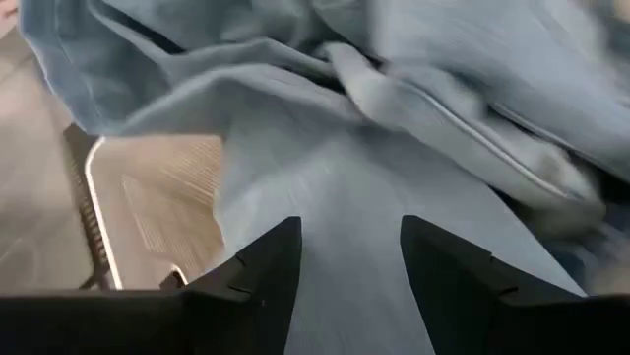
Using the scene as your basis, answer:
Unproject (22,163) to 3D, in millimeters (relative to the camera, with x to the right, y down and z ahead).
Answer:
(-2386, -140, 2542)

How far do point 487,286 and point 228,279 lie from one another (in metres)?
0.051

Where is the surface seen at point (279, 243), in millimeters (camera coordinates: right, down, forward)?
(-10, 17, 84)

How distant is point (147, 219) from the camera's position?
9.58 inches

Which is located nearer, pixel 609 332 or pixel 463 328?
pixel 609 332

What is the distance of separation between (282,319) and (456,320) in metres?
0.042

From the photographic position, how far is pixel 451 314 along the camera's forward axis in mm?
75

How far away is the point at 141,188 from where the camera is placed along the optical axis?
0.867ft

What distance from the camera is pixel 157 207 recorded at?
261mm

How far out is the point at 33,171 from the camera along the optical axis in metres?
2.420

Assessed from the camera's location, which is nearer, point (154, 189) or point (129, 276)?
point (129, 276)

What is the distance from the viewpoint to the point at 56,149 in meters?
2.434

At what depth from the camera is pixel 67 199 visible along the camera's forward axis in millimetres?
2087

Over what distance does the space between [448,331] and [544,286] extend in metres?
0.026

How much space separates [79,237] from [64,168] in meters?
0.718

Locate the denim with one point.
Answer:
(325, 187)

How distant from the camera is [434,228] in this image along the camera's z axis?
0.093 meters
